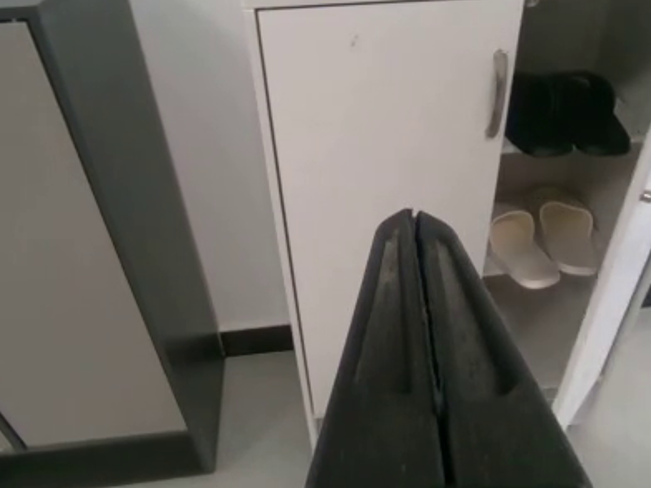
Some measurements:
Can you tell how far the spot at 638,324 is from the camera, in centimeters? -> Approx. 106.5 centimeters.
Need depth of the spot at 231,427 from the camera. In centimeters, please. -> Approx. 99.8 centimeters.
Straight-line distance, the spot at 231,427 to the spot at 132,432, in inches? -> Approx. 8.4 inches.
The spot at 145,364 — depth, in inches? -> Approx. 28.6 inches.
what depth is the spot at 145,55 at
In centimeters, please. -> Approx. 74.8 centimeters.
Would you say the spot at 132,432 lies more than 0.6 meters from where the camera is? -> Yep.
